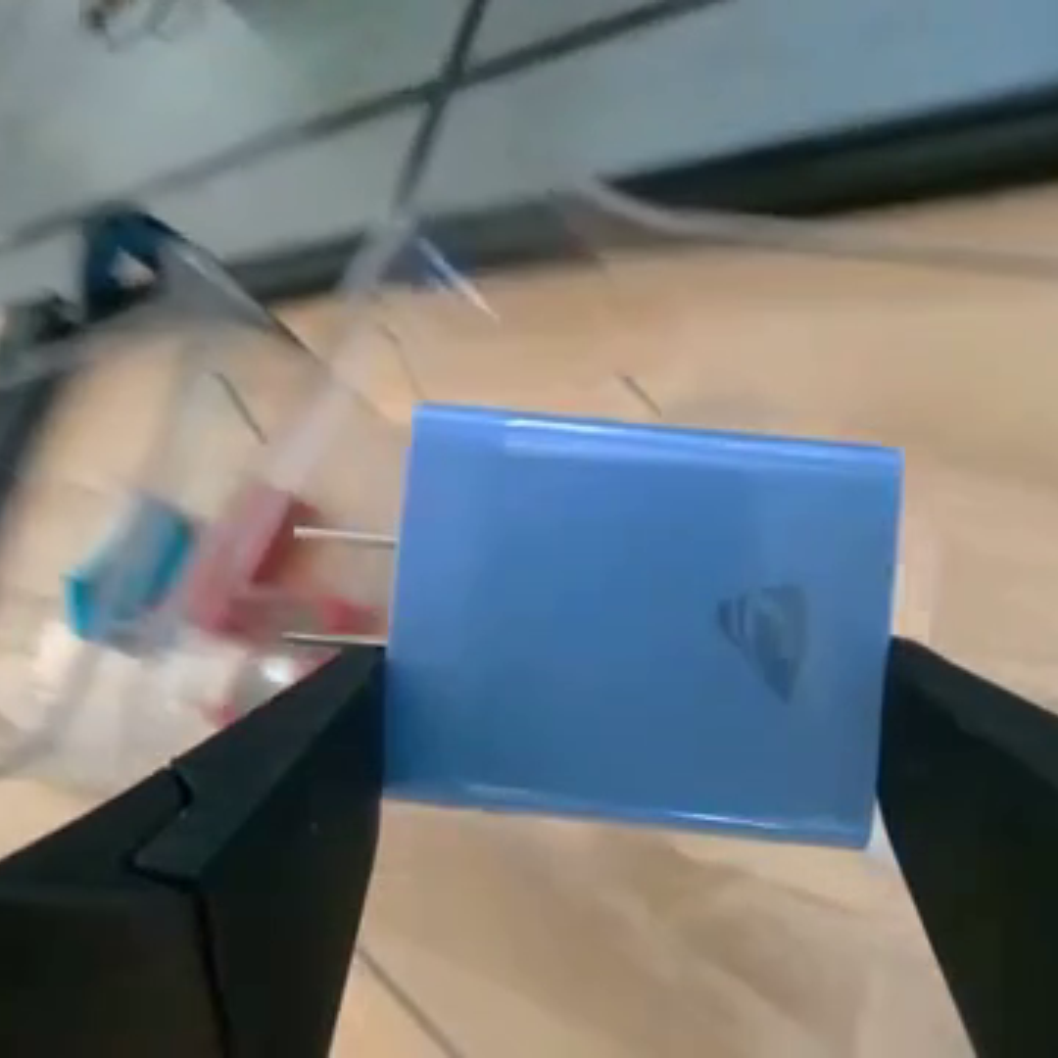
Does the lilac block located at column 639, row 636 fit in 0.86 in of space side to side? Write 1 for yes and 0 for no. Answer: 0
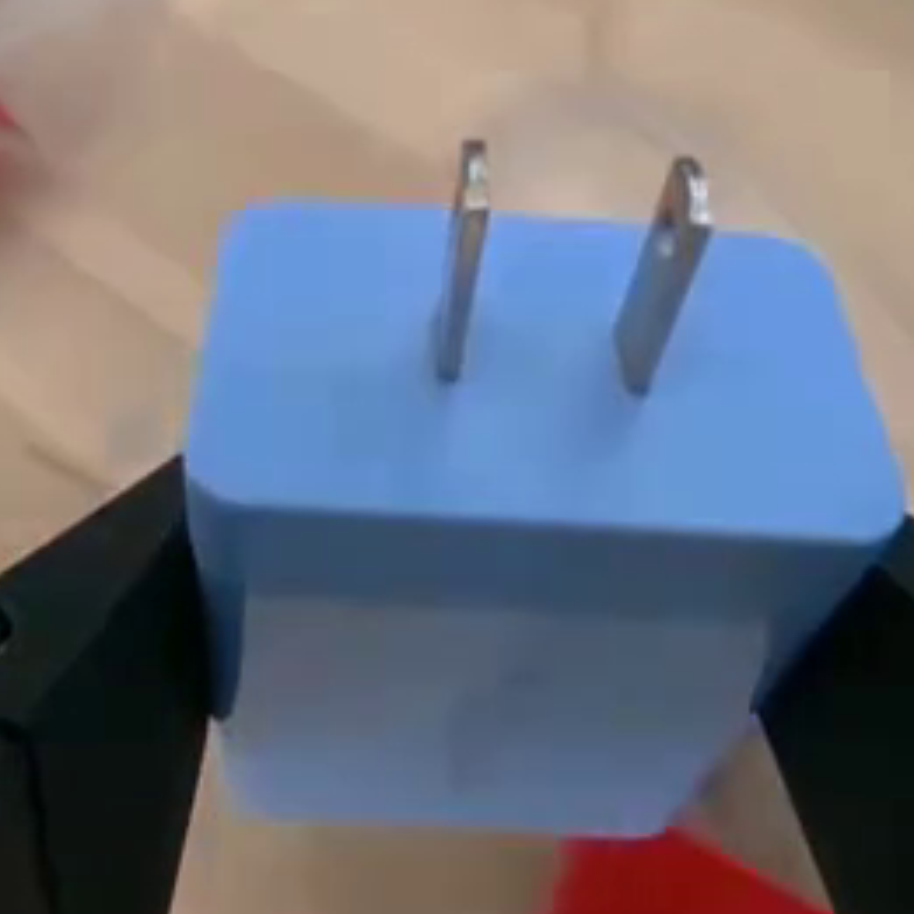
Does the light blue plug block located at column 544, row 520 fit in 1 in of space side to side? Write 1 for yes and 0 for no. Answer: 0
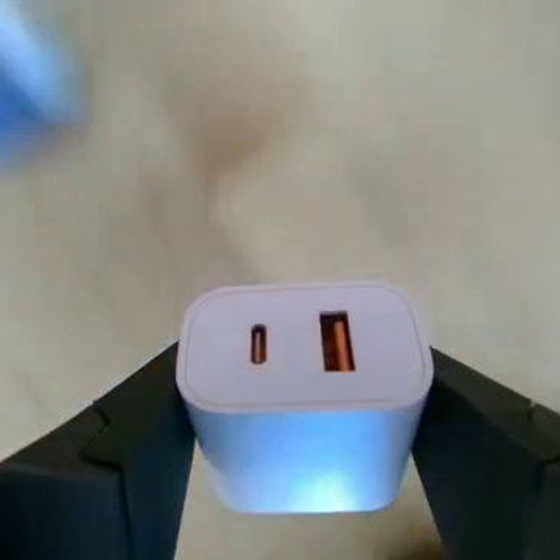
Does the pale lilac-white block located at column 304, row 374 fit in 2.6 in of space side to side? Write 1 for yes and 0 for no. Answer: 1
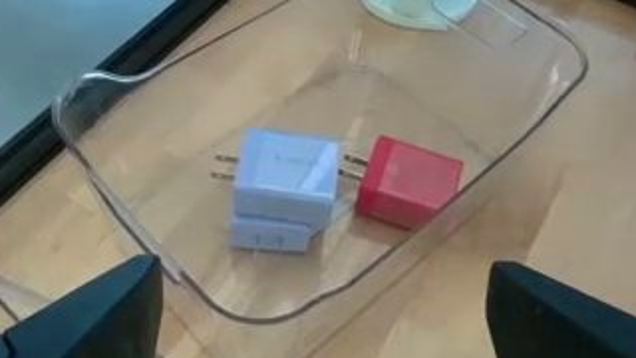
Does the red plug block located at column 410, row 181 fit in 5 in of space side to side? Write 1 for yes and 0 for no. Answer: 1
